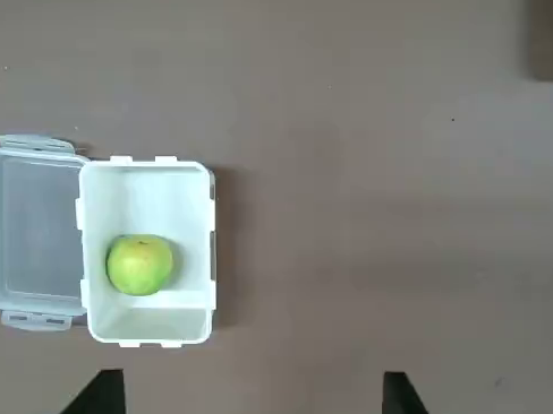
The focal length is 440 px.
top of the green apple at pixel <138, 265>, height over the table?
roughly 8 cm
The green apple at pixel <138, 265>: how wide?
roughly 8 cm
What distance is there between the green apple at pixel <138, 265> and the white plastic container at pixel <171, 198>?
roughly 11 cm
